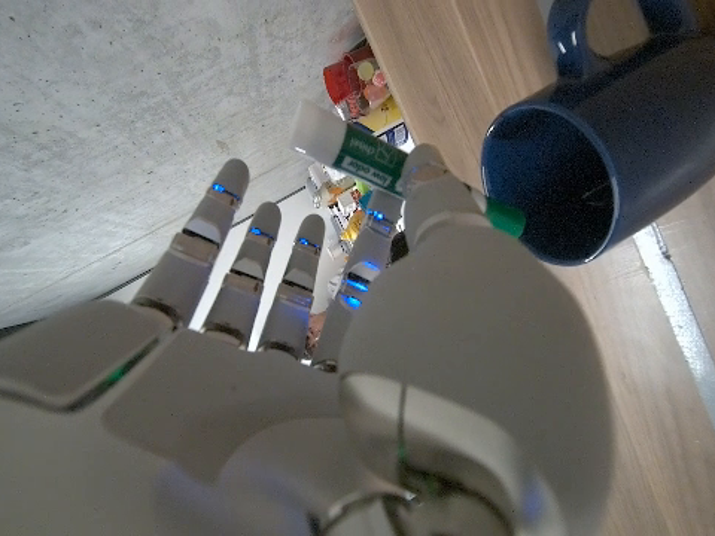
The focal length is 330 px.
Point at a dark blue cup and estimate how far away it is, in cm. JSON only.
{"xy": [607, 148], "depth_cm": 12.8}
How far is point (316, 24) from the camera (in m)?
0.626
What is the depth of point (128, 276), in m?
1.989
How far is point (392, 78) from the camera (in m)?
0.441
